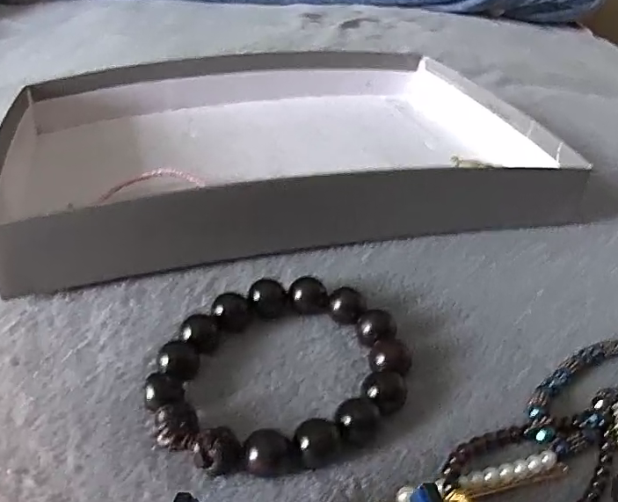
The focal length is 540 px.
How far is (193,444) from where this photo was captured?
0.468ft

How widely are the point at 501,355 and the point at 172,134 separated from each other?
9.23 inches

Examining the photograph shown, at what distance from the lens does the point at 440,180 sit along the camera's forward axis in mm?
231

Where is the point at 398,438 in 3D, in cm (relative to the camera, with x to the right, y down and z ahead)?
(2.8, 5.7, 15.8)

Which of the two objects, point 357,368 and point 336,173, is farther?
point 336,173

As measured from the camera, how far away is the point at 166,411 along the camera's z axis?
14.9 cm

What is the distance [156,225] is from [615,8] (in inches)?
74.74

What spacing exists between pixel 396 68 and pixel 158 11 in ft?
1.483

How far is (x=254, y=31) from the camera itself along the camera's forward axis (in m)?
0.579

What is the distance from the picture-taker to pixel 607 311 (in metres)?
0.224

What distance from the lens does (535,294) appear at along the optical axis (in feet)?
0.742

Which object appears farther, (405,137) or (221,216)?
(405,137)

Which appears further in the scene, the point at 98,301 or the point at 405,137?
the point at 405,137

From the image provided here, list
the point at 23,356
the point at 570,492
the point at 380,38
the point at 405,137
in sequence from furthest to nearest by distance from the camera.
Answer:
the point at 380,38
the point at 405,137
the point at 23,356
the point at 570,492

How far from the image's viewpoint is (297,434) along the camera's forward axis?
147 mm

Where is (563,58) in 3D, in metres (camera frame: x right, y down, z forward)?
(0.381, -0.314, 0.733)

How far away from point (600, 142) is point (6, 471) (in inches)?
19.02

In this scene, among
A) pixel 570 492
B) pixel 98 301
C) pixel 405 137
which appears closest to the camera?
pixel 570 492

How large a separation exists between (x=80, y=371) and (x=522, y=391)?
0.156 metres

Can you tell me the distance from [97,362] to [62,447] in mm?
36

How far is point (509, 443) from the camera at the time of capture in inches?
6.20

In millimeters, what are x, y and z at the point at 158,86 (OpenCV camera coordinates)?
(-100, -115, 348)

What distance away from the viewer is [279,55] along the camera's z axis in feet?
1.211
